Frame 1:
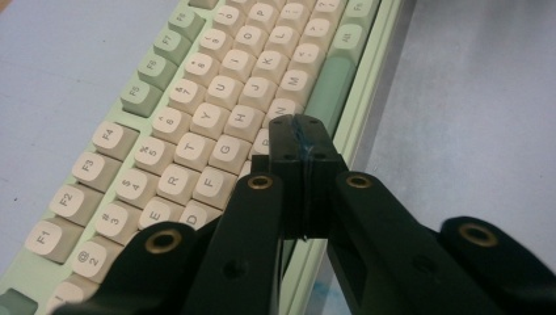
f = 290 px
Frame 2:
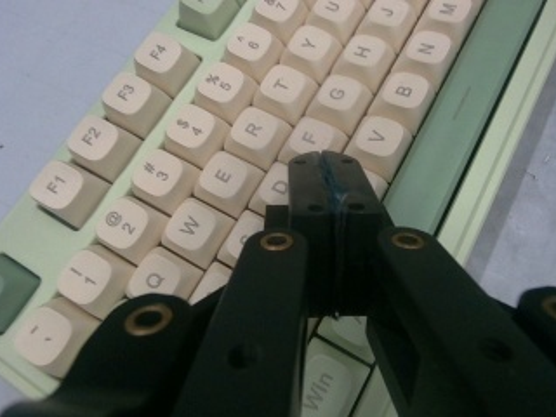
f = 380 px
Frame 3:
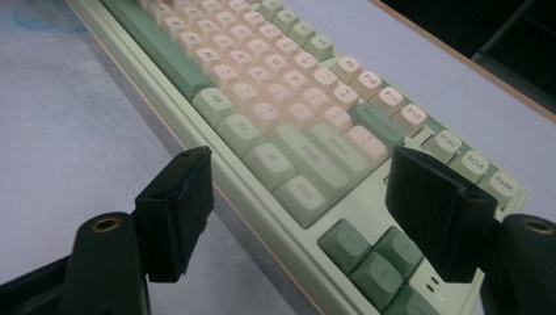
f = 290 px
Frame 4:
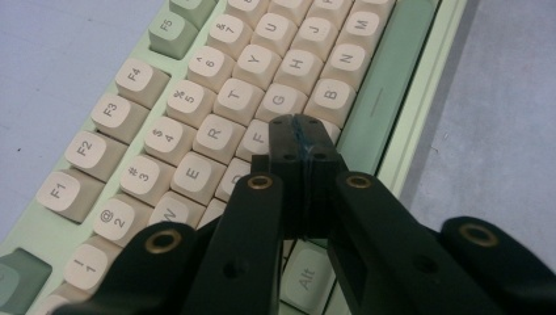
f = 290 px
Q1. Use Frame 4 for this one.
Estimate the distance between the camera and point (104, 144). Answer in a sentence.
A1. It's 11.7cm away.

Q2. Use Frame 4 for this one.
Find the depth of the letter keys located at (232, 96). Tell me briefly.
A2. About 12.2cm.

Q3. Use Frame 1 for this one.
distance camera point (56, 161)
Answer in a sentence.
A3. Point (56, 161) sits about 20.2cm away.

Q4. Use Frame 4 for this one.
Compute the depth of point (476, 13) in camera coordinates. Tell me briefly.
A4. Estimated at 15.2cm.

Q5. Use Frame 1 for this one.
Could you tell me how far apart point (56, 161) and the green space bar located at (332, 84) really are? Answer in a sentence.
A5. My estimate is 19.8cm.

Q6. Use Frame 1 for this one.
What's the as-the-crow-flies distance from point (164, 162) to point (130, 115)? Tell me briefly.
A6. About 4.3cm apart.

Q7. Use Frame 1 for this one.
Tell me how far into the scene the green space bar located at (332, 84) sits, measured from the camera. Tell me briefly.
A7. Roughly 14.8cm from the viewpoint.

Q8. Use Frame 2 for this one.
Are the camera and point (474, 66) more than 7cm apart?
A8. Yes

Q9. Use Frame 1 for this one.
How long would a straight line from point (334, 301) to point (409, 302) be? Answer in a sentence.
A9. The distance is about 9.9cm.

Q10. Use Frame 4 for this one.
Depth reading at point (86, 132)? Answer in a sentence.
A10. Point (86, 132) sits about 11.8cm away.

